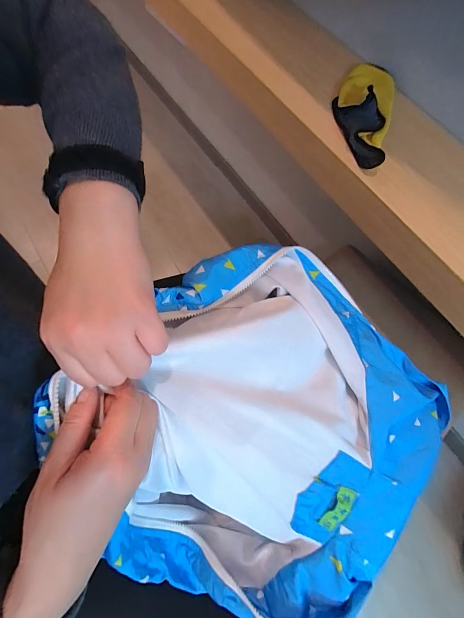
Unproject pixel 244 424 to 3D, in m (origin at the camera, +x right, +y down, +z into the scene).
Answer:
(0.013, 0.105, 0.288)

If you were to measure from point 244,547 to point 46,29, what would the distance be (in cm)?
51.8

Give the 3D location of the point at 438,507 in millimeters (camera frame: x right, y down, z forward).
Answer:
(572, 541, 843)

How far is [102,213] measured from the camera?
0.20m

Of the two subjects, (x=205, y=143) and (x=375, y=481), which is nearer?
(x=375, y=481)

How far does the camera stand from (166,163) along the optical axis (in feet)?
3.92

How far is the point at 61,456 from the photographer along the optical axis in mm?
215

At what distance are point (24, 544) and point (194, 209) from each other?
3.712 feet

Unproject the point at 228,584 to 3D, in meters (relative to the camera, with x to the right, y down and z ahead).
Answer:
(-0.002, 0.277, 0.327)

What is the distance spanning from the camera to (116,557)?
0.963ft

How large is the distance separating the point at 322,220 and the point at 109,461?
0.95m

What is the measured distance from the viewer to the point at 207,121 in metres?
1.11

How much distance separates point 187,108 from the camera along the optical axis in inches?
44.40

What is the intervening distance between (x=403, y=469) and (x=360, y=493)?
0.05 metres

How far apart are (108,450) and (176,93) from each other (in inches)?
50.78

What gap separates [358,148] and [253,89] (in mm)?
218

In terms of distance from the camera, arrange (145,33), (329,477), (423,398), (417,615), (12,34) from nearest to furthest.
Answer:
(12,34)
(329,477)
(423,398)
(417,615)
(145,33)

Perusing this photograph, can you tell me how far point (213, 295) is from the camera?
0.32 metres

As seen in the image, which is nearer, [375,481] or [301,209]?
[375,481]

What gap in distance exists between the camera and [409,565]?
779mm

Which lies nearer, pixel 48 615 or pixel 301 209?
pixel 48 615

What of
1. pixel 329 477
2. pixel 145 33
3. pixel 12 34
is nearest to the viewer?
pixel 12 34

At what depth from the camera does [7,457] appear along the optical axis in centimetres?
22.7
